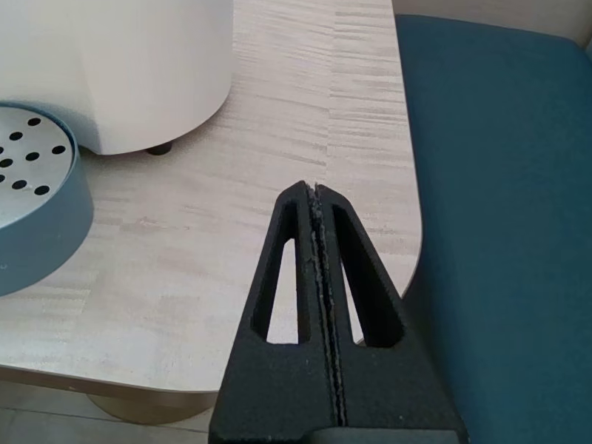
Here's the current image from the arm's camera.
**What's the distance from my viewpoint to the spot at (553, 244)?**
67.1cm

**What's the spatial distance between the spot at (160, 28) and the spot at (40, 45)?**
7.0cm

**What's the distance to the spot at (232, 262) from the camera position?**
28.1cm

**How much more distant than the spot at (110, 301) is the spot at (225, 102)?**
13.9cm

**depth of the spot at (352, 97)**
41.4cm

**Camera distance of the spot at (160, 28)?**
27.6cm

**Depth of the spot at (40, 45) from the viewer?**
26.1cm

